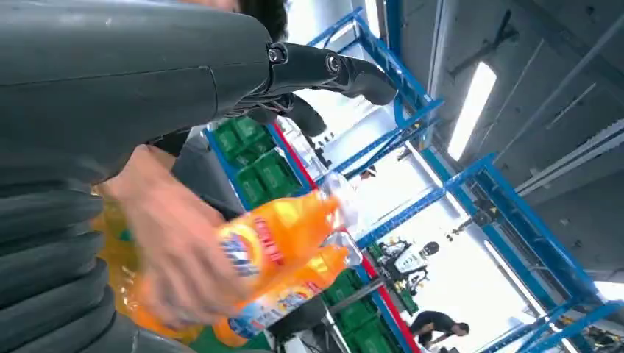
The point at (313, 338) is how far from the camera? Measure in centimetres. A rough figure will do. about 92 centimetres
what is distance of the point at (119, 257) to the camera
Measure in centimetres. A rough figure will do. about 50 centimetres
Give an estimate of the distance between the point at (119, 257) and the point at (313, 338). Measure in centimetres. A rough figure will do. about 63 centimetres
